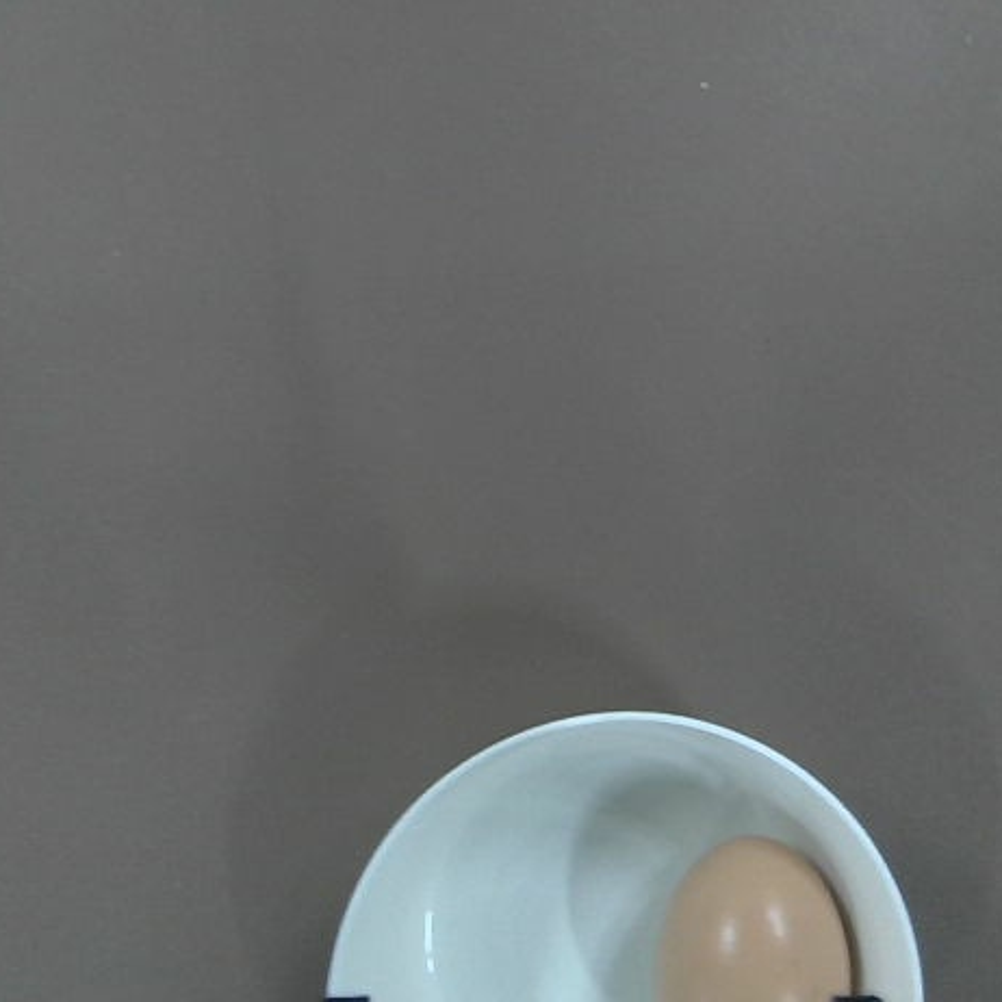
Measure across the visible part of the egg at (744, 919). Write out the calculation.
Actual span ≈ 3.7 cm
Opposite edges: (666, 919), (842, 919)
Apparent span = 842 − 666 = 176 px
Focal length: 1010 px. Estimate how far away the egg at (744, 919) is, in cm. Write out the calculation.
Depth = focal length × actual span ÷ apparent span = 1010 × 3.7 ÷ 176 = 21.2 cm
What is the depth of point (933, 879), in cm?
25.1
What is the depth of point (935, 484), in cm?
25.7
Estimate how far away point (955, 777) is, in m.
0.253
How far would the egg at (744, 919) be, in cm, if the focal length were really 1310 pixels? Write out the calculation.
Depth = focal length × actual span ÷ apparent span = 1310 × 3.7 ÷ 176 = 27.5 cm
